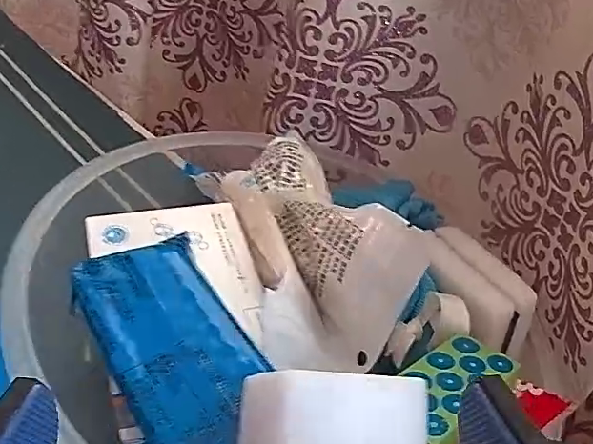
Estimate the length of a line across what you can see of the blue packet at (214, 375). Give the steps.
Physical size ≈ 4.3 cm
Edge pixels: (128, 408), (263, 357)
Size in pixels = √((263 - 128)² + (408 - 357)²) = 144 px
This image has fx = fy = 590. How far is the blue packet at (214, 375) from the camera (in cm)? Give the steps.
Distance = focal length × physical size / size in pixels = 590 × 4.3 / 144 = 17.6 cm
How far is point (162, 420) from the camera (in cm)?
15.8
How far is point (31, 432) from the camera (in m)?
0.098
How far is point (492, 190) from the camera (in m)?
0.275
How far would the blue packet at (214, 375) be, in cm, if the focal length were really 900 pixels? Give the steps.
Distance = focal length × physical size / size in pixels = 900 × 4.3 / 144 = 26.9 cm
